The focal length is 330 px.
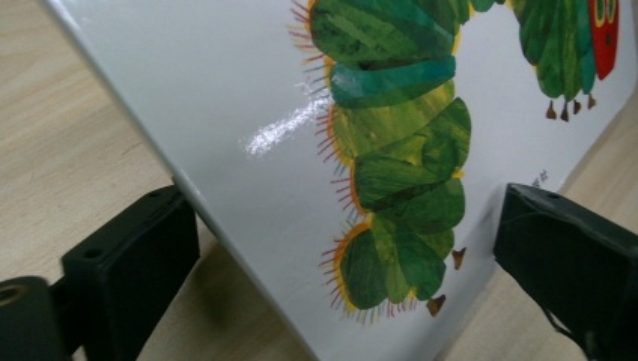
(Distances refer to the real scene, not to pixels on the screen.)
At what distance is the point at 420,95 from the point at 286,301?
54 millimetres

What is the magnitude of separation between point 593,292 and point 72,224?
0.14m

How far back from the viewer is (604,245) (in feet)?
0.21

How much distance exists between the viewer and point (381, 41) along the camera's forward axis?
6.9 centimetres

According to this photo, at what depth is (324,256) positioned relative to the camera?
0.07 m

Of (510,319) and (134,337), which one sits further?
(510,319)

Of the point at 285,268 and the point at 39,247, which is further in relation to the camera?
the point at 39,247

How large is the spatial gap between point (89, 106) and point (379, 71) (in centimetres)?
11.1

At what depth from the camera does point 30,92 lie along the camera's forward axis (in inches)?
4.71

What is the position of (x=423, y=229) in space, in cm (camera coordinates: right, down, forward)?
(2.5, 1.2, 7.9)

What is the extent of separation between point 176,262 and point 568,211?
0.09m

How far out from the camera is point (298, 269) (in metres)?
0.07

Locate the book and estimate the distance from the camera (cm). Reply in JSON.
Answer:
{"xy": [391, 151], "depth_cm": 7.2}

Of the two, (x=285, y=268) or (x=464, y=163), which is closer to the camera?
(x=285, y=268)

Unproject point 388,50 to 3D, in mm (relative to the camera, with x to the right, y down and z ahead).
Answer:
(15, -28, 70)

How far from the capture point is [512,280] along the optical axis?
110 mm

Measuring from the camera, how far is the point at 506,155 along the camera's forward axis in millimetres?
97

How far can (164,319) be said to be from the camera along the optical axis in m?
0.09
